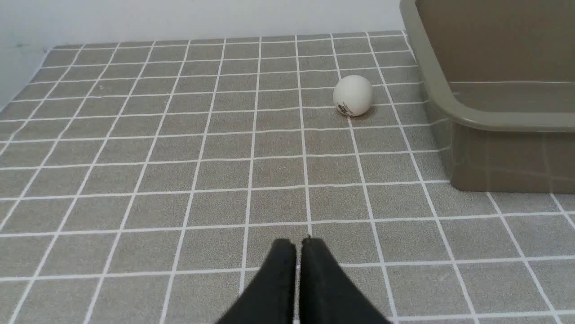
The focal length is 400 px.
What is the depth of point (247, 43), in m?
0.54
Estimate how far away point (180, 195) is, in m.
0.33
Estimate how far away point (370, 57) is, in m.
0.51
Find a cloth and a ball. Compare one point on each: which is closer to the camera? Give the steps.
Cloth: pixel (179, 171), depth: about 34.8 cm
Ball: pixel (353, 95), depth: about 39.8 cm
Comparison: 34.8 < 39.8
Closer to the camera: cloth
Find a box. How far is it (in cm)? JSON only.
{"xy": [494, 153], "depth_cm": 28.5}
